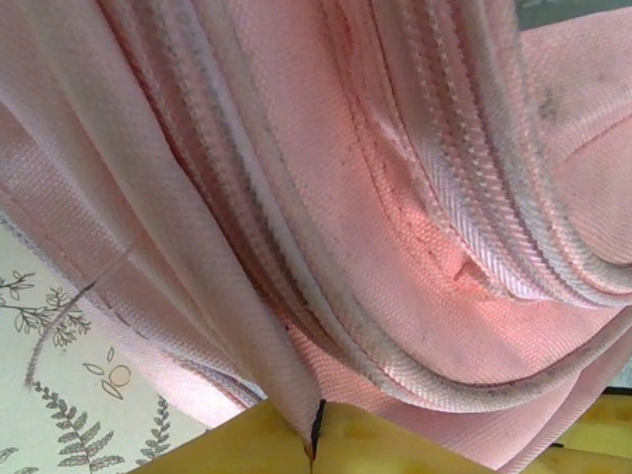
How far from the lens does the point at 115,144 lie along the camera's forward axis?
0.07m

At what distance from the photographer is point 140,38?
0.07m

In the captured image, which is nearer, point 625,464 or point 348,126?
point 348,126

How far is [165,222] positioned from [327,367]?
0.04 meters

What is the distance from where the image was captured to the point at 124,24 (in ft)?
0.23

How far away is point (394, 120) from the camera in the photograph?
3.58 inches

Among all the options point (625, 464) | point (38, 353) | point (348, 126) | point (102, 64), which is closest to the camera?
point (102, 64)

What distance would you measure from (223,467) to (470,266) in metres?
0.06

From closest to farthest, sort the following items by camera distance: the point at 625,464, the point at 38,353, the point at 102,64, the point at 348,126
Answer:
the point at 102,64, the point at 348,126, the point at 38,353, the point at 625,464

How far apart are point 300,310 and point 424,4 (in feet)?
0.17

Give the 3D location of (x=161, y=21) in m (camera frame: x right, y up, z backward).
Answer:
(-0.020, 0.028, -0.070)

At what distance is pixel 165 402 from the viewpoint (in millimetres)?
193

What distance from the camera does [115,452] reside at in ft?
0.60

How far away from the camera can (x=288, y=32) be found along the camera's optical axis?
0.08m

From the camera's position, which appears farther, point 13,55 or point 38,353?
point 38,353

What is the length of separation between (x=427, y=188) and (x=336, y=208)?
0.02 metres

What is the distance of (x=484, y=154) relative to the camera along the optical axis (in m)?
0.09

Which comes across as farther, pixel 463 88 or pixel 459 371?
pixel 459 371

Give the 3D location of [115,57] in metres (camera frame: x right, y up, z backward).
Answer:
(-0.027, 0.024, -0.072)

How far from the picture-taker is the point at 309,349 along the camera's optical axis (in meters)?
0.09

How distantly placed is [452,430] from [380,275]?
49mm

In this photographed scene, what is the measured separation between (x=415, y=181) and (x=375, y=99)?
16 millimetres

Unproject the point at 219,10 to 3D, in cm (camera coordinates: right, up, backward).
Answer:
(-1.3, 3.1, -7.4)
